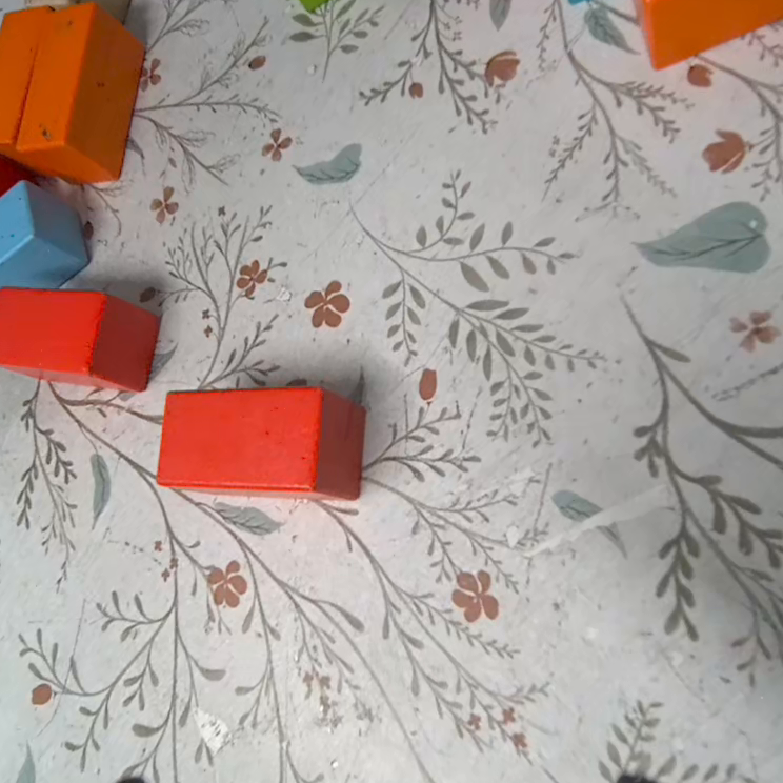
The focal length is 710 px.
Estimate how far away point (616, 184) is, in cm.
21.1
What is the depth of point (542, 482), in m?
0.204
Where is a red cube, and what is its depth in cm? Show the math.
Pixel: (59, 336)
Endpoints: (65, 382), (76, 290)
Apparent size = √((76 - 65)² + (382 - 290)²) = 93 px
True size ≈ 3.1 cm
Distance = focal length · true size / apparent size = 710 · 3.1 / 93 = 23.7 cm
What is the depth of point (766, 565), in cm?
17.6
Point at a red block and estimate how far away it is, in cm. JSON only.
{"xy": [242, 441], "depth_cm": 21.5}
